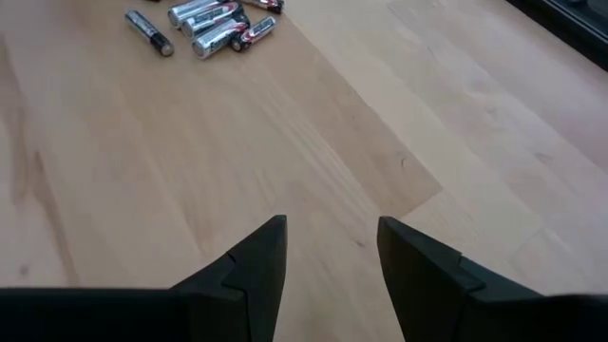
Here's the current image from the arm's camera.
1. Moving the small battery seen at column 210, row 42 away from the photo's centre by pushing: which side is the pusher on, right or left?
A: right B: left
A
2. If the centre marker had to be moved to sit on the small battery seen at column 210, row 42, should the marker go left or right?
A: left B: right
A
